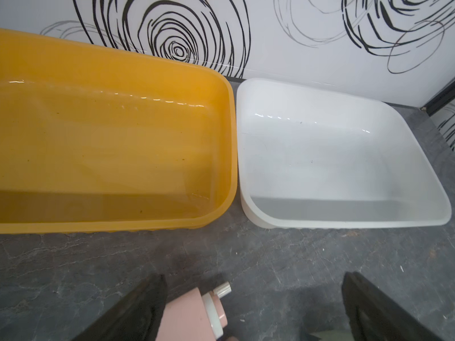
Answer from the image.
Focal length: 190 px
Operator: If this photo were flipped top to bottom, which half would the part of the glossy yellow plastic tray at pixel (x=110, y=128) appear in, left or right?
Robot: left
Operator: Pushing the white plastic tray at pixel (x=335, y=167) rightward: does that bring it nearer the image centre?
Robot: no
Operator: Which image half, left or right, should the arm drop a lid in so it is on the other side from the part of the white plastic tray at pixel (x=335, y=167)?
Robot: left
